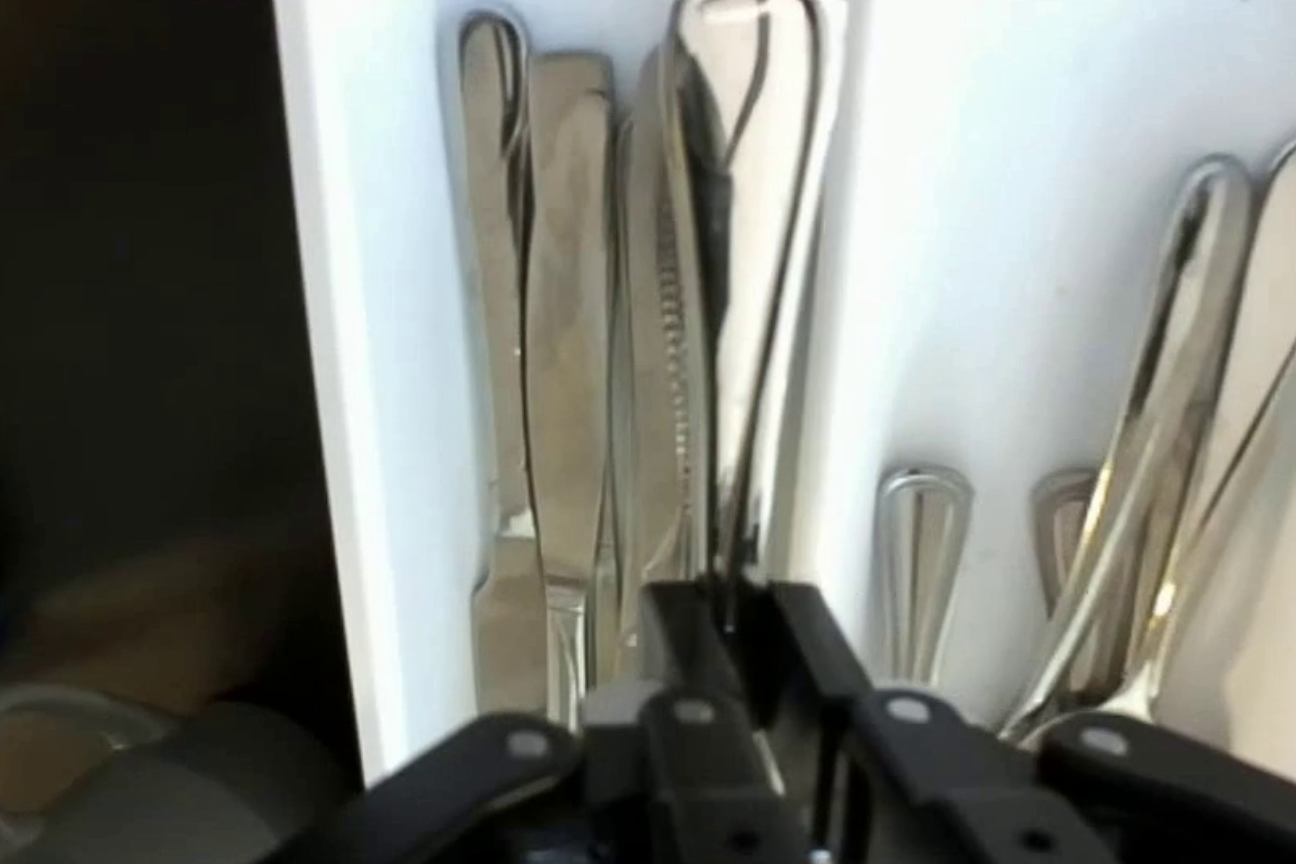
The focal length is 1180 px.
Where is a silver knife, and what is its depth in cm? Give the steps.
Position in the image: (566, 332)
Endpoints: (526, 387), (607, 388)
Span in pixels = √((607 - 526)² + (388 - 387)²) = 81 px
Actual span ≈ 1.8 cm
Depth = focal length × actual span / span in pixels = 1180 × 1.8 / 81 = 26.2 cm
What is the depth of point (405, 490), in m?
0.254
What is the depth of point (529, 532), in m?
0.274
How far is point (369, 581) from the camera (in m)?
0.251
